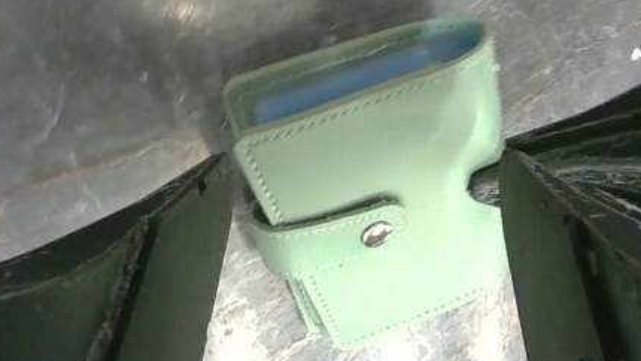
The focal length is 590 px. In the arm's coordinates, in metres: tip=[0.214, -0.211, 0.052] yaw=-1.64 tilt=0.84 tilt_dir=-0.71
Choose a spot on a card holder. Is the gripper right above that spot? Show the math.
Card holder: pixel (365, 136)
Spot straight below the gripper: (339, 157)
Gap right in the picture: about 0.007 m
Gap up in the picture: about 0.005 m
Picture right, in the arm's axes = (cos(yaw), sin(yaw)) = (cos(-1.64), sin(-1.64)) = (-0.069, -0.998)
Picture up, in the arm's axes = (-sin(yaw), cos(yaw)) = (0.998, -0.069)
Move = gap right * picture right + gap up * picture up = 0.007 * (-0.069, -0.998) + 0.005 * (0.998, -0.069) = (0.005, -0.007) m
Target = tip + move = (0.214, -0.211) + (0.005, -0.007) = (0.219, -0.218) m
Distance to move = sqrt(0.005^2 + (-0.007)^2) = 0.009 m
Lined up (within 0.02 m)? 0.009 < 0.02, so yes
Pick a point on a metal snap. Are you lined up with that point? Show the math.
Metal snap: pixel (374, 234)
Spot straight below the gripper: (339, 157)
Gap right in the picture: about 0.015 m
Gap up in the picture: about -0.030 m
Picture right, in the arm's axes = (cos(yaw), sin(yaw)) = (cos(-1.64), sin(-1.64)) = (-0.069, -0.998)
Picture up, in the arm's axes = (-sin(yaw), cos(yaw)) = (0.998, -0.069)
Move = gap right * picture right + gap up * picture up = 0.015 * (-0.069, -0.998) + (-0.030) * (0.998, -0.069) = (-0.031, -0.013) m
Target = tip + move = (0.214, -0.211) + (-0.031, -0.013) = (0.183, -0.224) m
Distance to move = sqrt((-0.031)^2 + (-0.013)^2) = 0.034 m
Lined up (within 0.02 m)? 0.034 >= 0.02, so no
